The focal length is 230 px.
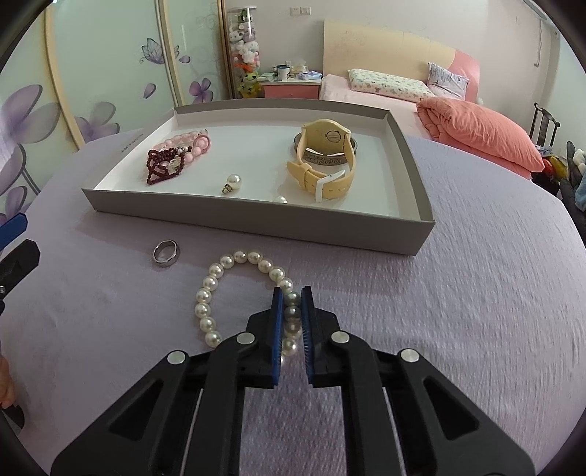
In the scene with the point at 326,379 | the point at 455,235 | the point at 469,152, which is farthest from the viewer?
the point at 469,152

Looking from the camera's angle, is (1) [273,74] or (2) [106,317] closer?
(2) [106,317]

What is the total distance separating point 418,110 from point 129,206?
59.32 inches

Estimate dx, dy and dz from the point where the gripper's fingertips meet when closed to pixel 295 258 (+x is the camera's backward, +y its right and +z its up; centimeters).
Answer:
(-1.7, 0.1, 2.3)

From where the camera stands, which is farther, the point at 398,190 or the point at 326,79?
the point at 326,79

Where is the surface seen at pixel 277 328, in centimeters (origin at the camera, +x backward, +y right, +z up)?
(-8.7, -0.6, -3.7)

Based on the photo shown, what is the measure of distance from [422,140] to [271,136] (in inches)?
8.33

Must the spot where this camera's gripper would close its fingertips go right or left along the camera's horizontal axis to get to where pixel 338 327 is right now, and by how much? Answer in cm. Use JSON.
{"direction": "right", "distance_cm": 1.8}

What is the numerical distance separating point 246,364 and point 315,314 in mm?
39

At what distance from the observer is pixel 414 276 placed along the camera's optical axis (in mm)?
134

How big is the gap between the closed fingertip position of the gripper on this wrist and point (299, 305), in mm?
7

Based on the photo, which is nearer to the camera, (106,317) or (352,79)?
(106,317)

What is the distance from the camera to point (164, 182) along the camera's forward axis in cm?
20.4

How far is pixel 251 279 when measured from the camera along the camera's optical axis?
5.39 inches

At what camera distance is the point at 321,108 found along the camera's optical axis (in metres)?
0.26

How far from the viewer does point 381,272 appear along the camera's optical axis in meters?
0.14

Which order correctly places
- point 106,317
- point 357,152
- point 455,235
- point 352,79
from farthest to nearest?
1. point 352,79
2. point 357,152
3. point 455,235
4. point 106,317

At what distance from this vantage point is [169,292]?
13.1cm

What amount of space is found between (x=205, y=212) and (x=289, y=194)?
0.07 meters

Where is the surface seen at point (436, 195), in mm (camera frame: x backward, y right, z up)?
(-186, 140, 41)

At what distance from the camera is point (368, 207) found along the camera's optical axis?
0.17m

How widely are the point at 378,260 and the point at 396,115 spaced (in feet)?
4.16

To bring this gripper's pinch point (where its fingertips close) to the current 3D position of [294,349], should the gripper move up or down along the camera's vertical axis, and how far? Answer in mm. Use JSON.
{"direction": "down", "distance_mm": 22}

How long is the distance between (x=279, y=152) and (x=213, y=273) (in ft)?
0.49

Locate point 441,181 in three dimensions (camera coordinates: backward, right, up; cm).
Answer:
(-20.1, 16.1, 6.1)

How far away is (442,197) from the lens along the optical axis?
185 mm

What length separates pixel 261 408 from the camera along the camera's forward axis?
0.09 m
